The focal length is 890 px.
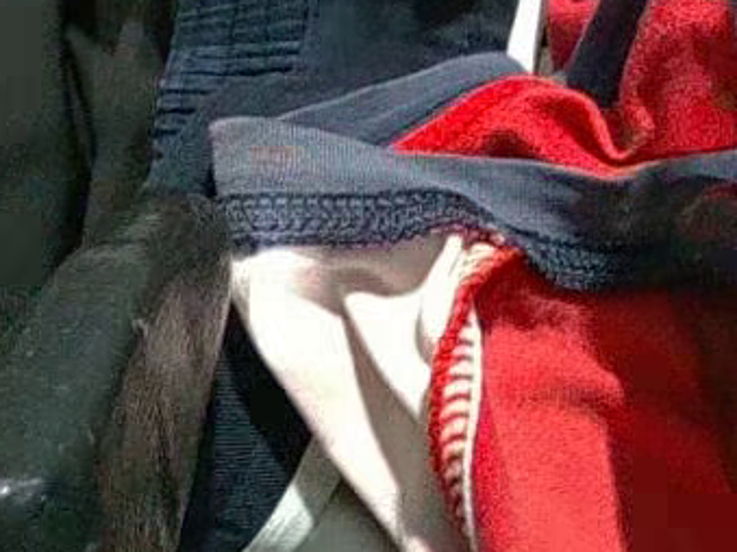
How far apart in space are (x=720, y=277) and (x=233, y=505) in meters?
0.075

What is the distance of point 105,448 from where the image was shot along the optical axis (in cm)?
6.3

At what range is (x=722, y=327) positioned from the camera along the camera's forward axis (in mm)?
94

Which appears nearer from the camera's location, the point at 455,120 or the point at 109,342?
the point at 109,342

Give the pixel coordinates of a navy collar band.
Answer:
[566,214]

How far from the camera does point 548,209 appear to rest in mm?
110

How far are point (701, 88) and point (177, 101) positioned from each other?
97 millimetres

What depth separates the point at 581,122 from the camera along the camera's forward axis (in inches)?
4.69

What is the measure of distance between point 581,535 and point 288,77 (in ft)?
0.317

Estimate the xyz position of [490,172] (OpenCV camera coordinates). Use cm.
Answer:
(1.6, -1.3, 11.2)

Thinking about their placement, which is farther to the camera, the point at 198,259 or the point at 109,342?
the point at 198,259

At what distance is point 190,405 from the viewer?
8.8 centimetres

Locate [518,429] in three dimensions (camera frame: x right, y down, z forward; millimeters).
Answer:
(17, 17, 103)

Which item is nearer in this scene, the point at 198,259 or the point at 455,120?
the point at 198,259

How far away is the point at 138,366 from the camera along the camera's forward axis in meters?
0.068

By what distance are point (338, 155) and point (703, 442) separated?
5.7 centimetres

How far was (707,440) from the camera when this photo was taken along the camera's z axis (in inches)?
3.87

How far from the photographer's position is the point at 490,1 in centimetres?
16.0
